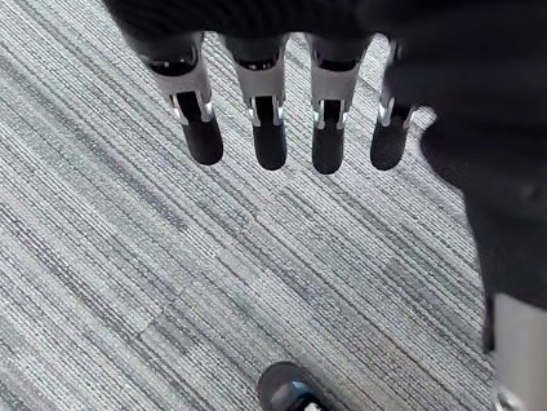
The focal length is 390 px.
Depth estimate for pixel <408, 173>, please. Measure in centimetres.
47.9 cm.

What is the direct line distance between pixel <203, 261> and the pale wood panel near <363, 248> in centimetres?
Pale wood panel not found.

Can you tell how far the grey carpet near <45, 303> is from the camera in centimetres?
44.5 cm.

